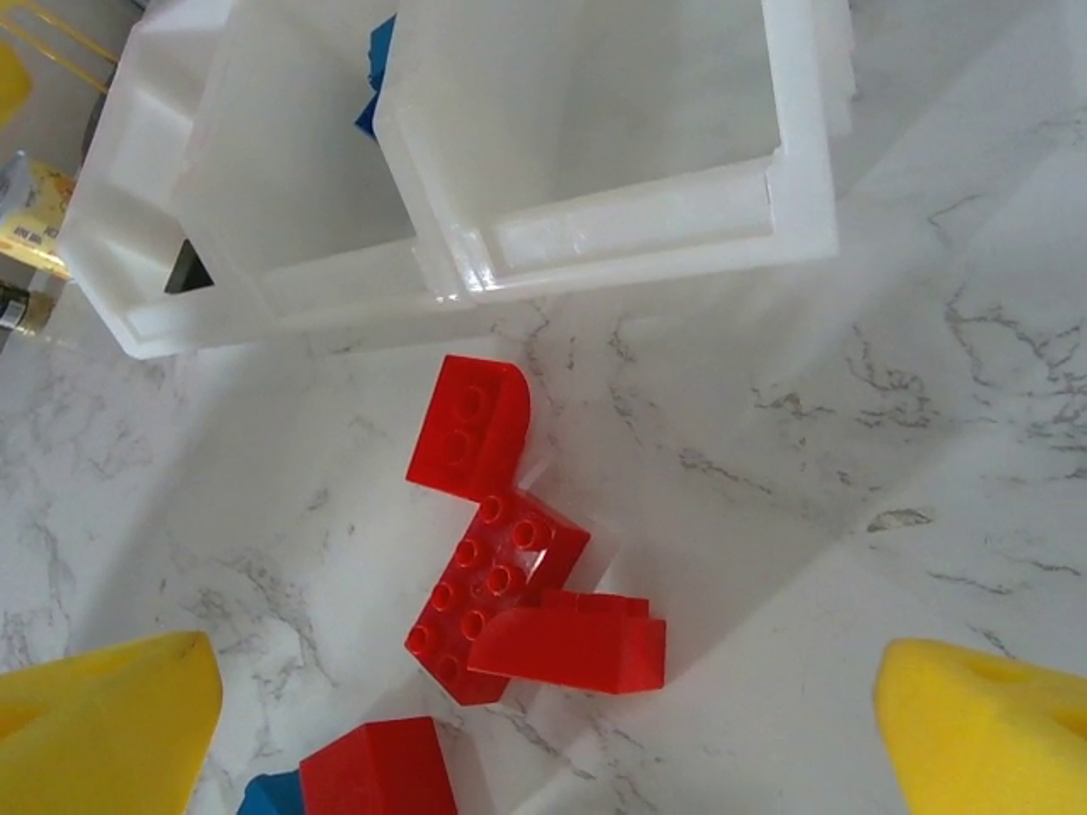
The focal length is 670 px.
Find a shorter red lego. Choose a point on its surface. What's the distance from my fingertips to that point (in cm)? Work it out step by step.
Where the fingertips would meet: at (547, 671), depth ≈ 9.3 cm
Shorter red lego: at (583, 640), depth ≈ 17.4 cm
Forward = object depth - fingertip depth = 17.4 - 9.3 = 8.1 cm
Right of the fingertips ≈ 1.0 cm
Down from the fingertips ≈ 2.3 cm
Total distance = √(forward² + right² + down²) = √(8.1² + 1.0² + 2.3²) = 8.5 cm
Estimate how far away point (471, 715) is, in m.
0.22
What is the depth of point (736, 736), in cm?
17.6
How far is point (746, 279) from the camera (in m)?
0.21
